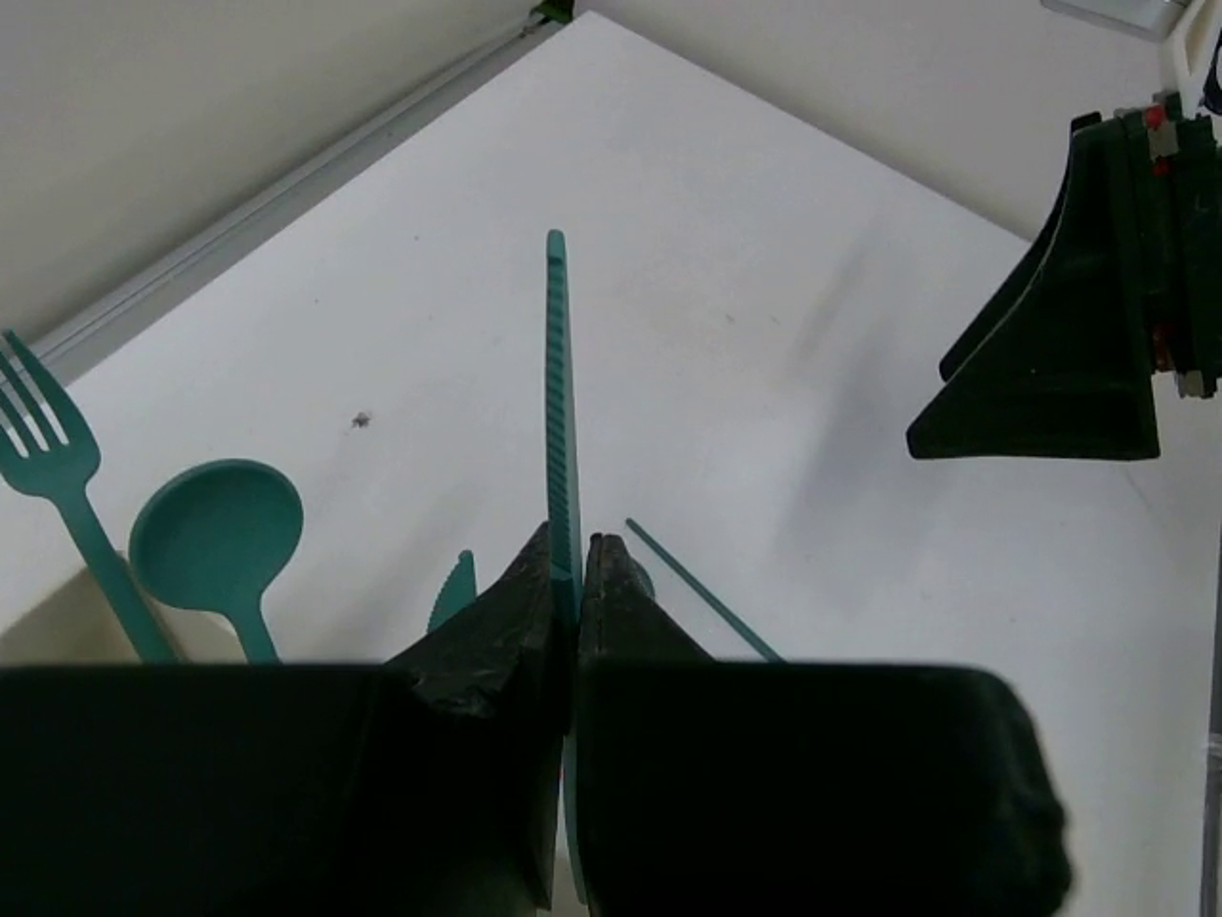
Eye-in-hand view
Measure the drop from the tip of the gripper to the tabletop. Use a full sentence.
To bring its tips level with the tabletop, the hand must descend 26.7 centimetres.
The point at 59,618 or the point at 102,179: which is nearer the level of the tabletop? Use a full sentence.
The one that's lower is the point at 102,179.
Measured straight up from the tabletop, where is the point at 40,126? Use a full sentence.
The point at 40,126 is 10.6 centimetres above the tabletop.
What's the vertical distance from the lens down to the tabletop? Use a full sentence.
The lens's height over the tabletop is 40.2 centimetres.
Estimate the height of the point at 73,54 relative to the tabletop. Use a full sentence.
Measured up from the tabletop, the point at 73,54 is at 13.2 centimetres.
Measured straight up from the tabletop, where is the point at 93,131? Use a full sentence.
Measured up from the tabletop, the point at 93,131 is at 9.0 centimetres.
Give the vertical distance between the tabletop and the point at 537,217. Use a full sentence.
Relative to the tabletop, the height of the point at 537,217 is 0.0 centimetres.
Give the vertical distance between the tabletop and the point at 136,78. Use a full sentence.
The point at 136,78 is 10.8 centimetres above the tabletop.
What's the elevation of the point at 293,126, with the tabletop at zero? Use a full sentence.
The point at 293,126 is 2.3 centimetres above the tabletop.
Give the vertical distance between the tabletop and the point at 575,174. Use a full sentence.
Relative to the tabletop, the height of the point at 575,174 is 0.0 centimetres.
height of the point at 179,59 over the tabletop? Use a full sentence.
Measured up from the tabletop, the point at 179,59 is at 10.7 centimetres.
